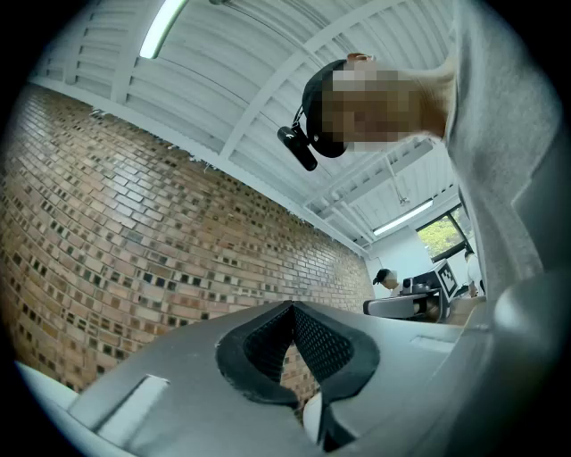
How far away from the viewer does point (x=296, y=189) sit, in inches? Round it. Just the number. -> 74
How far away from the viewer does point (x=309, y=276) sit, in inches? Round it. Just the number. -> 52
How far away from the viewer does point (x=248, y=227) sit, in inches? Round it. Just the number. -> 43
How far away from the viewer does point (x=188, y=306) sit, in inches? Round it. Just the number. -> 22
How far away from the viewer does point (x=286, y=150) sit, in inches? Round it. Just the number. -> 56
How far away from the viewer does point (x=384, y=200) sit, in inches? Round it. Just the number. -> 78
